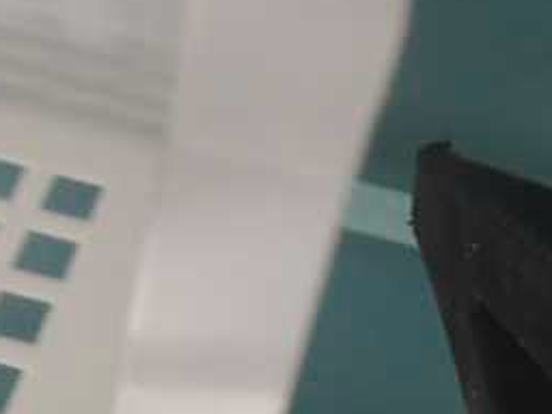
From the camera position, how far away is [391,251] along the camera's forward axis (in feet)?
0.908

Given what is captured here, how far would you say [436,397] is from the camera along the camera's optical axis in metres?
0.298

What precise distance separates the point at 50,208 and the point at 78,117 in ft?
0.070

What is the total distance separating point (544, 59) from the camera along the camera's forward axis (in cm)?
24.4

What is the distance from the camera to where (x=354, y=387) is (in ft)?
0.989

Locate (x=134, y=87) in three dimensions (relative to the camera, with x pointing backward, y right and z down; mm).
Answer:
(-262, -26, -23)

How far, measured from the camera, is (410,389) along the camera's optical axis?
11.72 inches

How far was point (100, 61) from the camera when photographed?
0.260 m

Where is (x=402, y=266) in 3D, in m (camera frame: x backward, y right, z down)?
(-0.278, 0.024, 0.012)

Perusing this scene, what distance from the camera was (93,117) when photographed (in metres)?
0.267

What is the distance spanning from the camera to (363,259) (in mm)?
280

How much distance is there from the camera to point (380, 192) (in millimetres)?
269

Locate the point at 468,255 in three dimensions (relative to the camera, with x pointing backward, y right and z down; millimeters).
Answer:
(-141, 19, 5)
